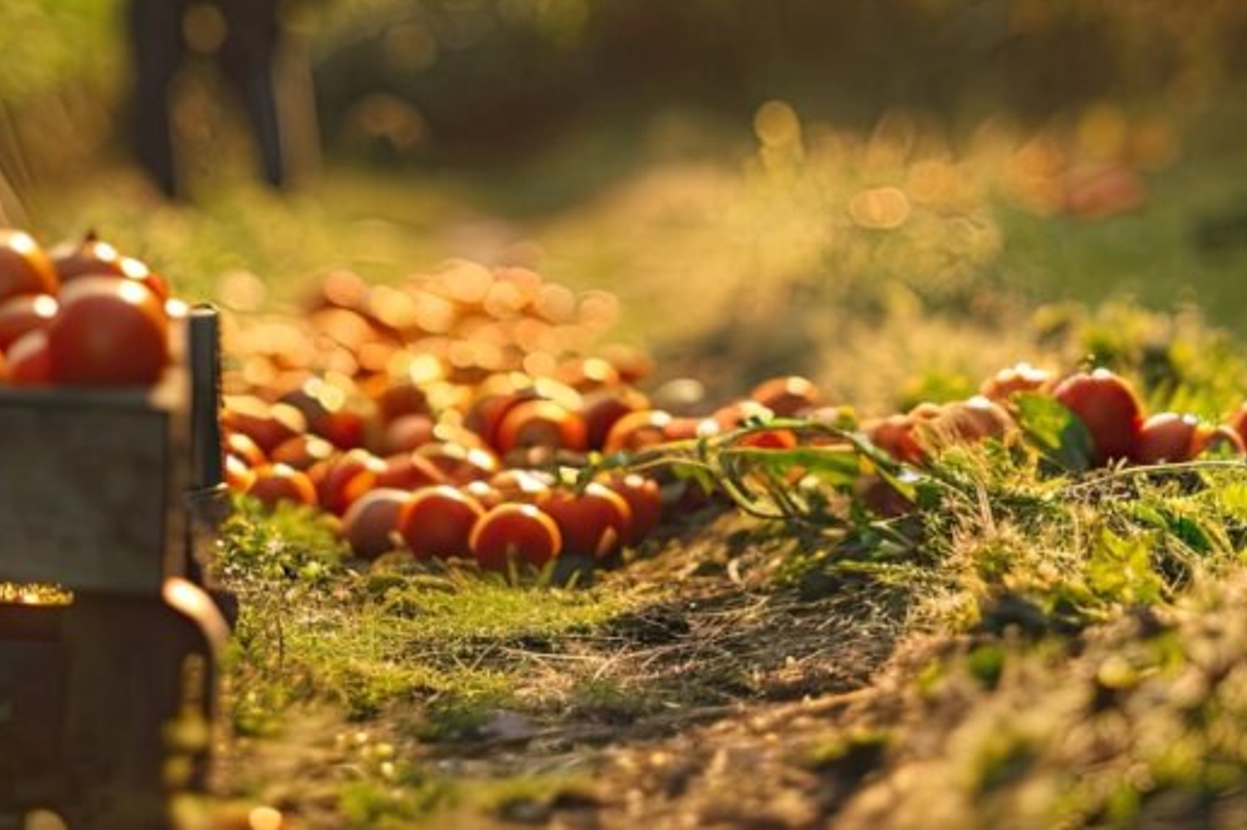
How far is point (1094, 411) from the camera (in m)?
5.094
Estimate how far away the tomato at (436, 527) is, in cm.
535.9
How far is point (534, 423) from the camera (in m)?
6.117
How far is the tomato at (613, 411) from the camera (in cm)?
620.3
